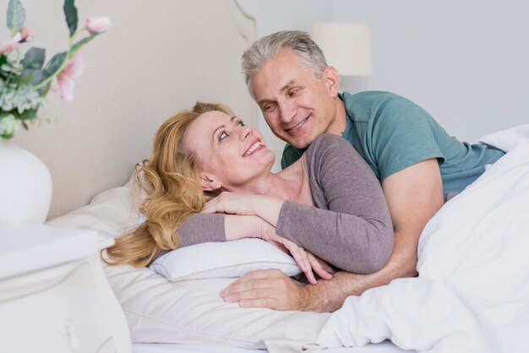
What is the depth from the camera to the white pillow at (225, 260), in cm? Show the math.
Opposite edges: (148, 267), (294, 261)
Physical size across the line of sight ≈ 34.9 cm
Size in pixels = √((294 − 148)² + (267 − 261)²) = 146 px
Focal length ≈ 620 px
Depth = focal length × physical size / size in pixels = 620 × 34.9 / 146 = 148.2 cm
